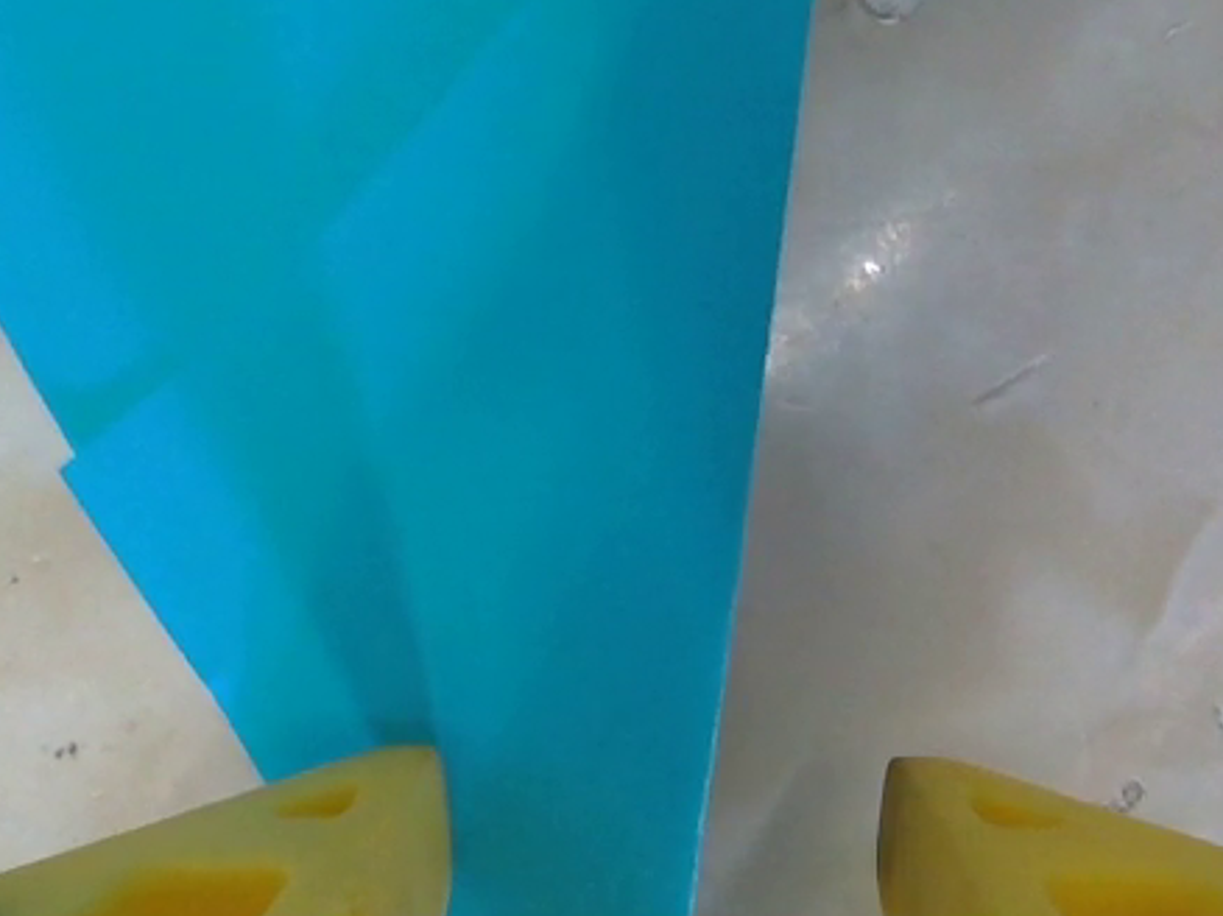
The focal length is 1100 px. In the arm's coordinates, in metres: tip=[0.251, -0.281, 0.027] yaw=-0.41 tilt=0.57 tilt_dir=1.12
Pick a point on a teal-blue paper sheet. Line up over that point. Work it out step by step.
Teal-blue paper sheet: pixel (330, 79)
Going straight down, the gripper lands at: (662, 773)
Gap right in the image ≈ -0.035 m
Gap up in the image ≈ 0.070 m
Image right, in the arm's axes = (cos(yaw), sin(yaw)) = (cos(-0.41), sin(-0.41)) = (0.917, -0.399)
Image up, in the arm's axes = (-sin(yaw), cos(yaw)) = (0.399, 0.917)
Move = gap right × image right + gap up × image up = -0.035 × (0.917, -0.399) + 0.070 × (0.399, 0.917) = (-0.004, 0.078) m
Target = tip + move = (0.251, -0.281) + (-0.004, 0.078) = (0.247, -0.203) m
Distance to move = √((-0.004)² + 0.078²) = 0.078 m
Already lined up (within 0.02 m)? 0.078 ≥ 0.02, so no
